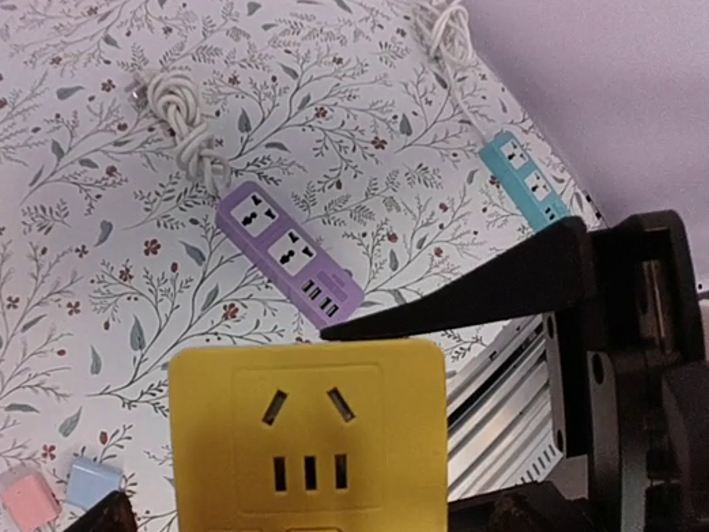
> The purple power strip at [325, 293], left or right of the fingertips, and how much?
0.4in to the right
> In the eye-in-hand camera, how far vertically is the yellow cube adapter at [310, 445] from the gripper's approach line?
0.7in up
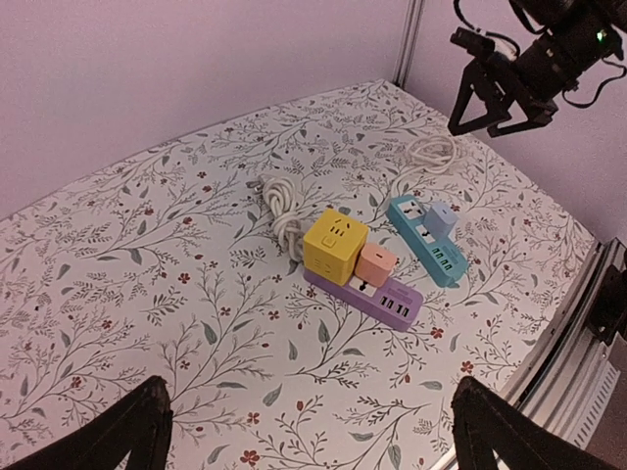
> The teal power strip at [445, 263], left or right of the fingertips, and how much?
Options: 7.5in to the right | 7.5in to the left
7.5in to the right
